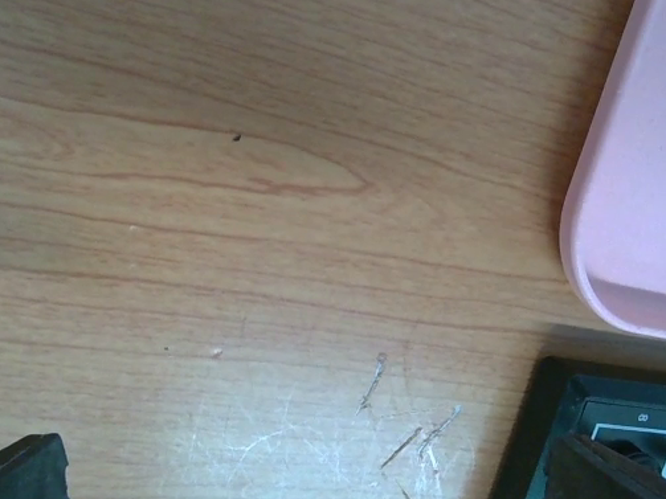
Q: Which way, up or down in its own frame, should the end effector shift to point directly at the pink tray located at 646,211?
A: up
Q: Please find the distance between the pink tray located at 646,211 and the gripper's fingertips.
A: about 0.133 metres
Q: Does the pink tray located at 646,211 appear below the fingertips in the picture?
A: no
